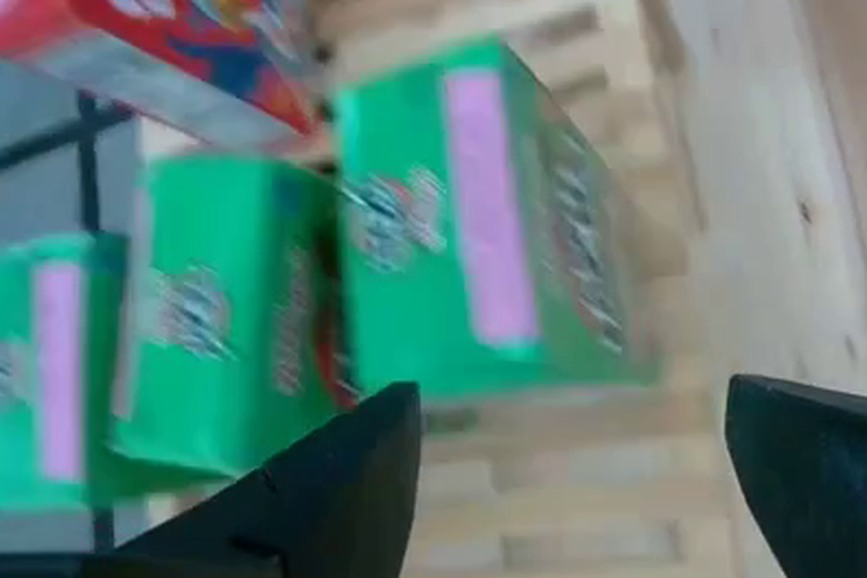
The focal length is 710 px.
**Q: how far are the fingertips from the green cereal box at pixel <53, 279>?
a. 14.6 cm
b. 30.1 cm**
a. 14.6 cm

